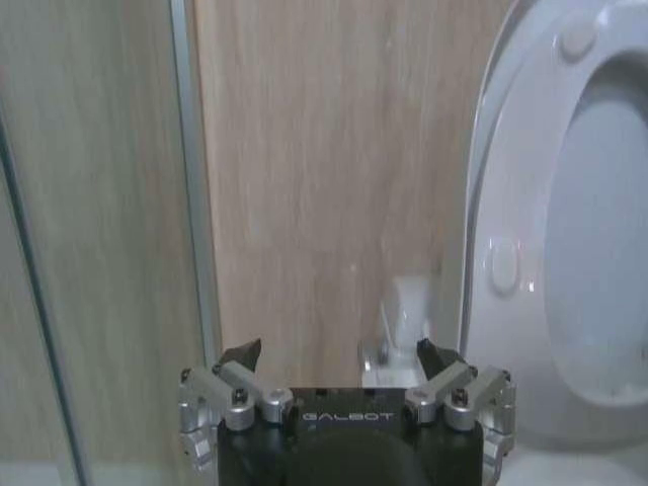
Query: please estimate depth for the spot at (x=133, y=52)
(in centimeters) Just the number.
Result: 60.0
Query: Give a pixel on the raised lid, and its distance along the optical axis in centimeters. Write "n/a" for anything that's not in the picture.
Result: (x=527, y=253), 36.3 centimetres
